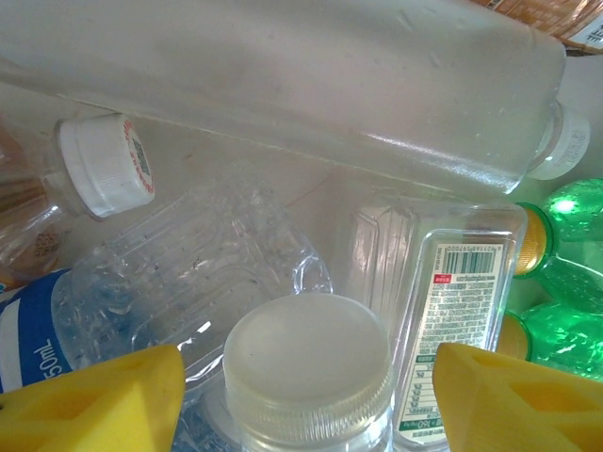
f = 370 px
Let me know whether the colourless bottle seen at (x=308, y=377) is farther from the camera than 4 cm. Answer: Yes.
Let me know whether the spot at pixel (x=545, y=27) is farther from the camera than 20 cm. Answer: No.
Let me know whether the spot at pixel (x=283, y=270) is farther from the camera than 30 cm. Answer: No.
